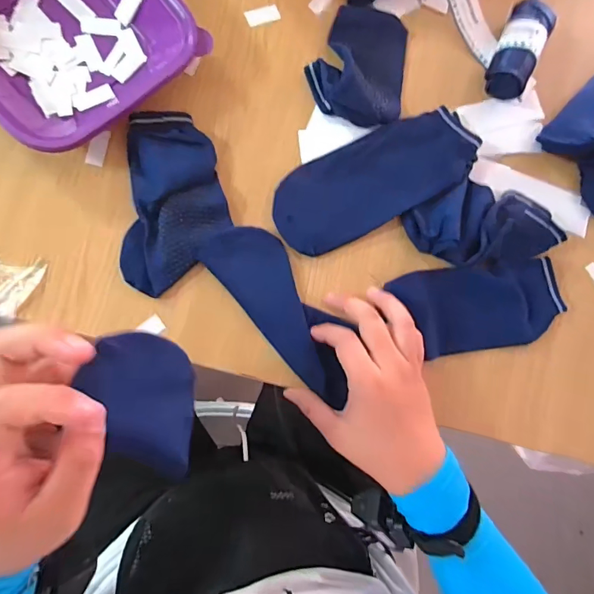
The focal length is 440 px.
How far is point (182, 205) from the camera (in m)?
0.39
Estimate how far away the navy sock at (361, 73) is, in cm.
44.1
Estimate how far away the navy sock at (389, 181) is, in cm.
43.2
